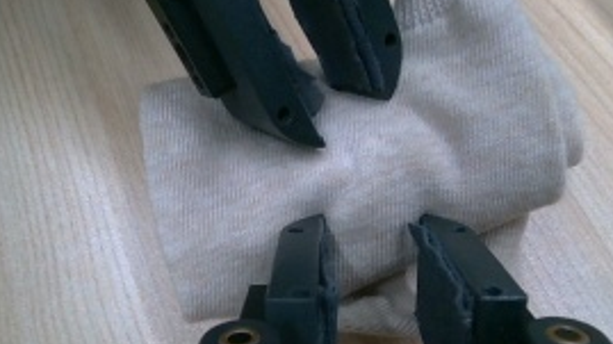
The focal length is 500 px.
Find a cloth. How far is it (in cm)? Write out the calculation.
Pixel: (459, 151)
Edge pixels: (167, 264), (561, 78)
Size in pixels = sqrt((561 - 167)**2 + (264 - 78)**2) = 436 px
Actual size ~ 8.3 cm
Depth = focal length * actual size / size in pixels = 500 * 8.3 / 436 = 9.5 cm
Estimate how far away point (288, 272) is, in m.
0.07
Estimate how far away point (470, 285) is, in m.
0.07
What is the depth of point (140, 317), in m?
0.12
